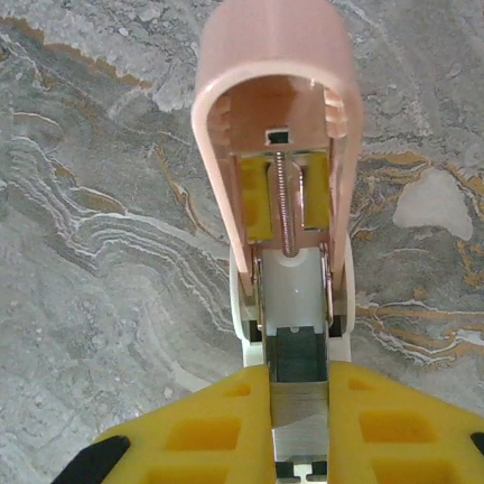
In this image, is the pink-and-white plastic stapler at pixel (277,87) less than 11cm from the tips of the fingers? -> yes
